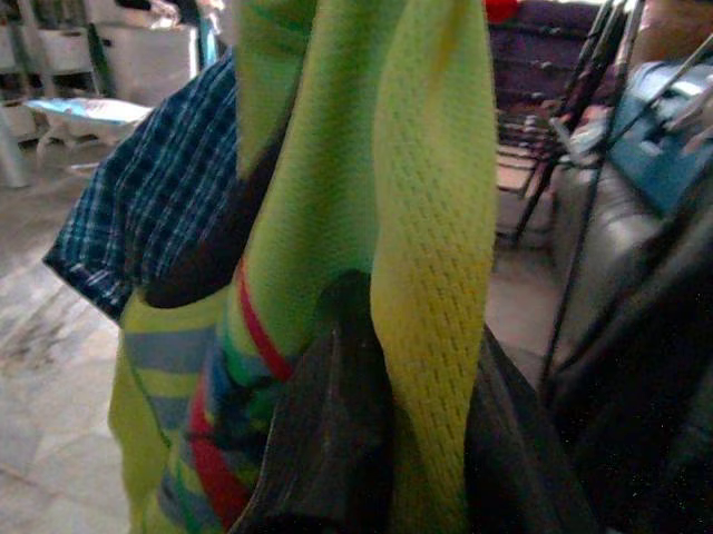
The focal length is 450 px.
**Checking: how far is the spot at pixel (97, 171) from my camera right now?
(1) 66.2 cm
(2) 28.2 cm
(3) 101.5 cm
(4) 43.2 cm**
2

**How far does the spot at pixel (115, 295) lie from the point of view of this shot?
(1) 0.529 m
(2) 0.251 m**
2

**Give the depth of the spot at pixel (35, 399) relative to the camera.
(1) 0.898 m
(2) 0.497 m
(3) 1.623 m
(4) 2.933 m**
1

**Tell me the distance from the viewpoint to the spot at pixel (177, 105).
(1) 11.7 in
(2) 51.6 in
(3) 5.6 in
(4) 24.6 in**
1

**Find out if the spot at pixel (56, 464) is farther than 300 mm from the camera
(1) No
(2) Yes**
2

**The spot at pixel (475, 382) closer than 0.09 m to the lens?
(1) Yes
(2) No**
1

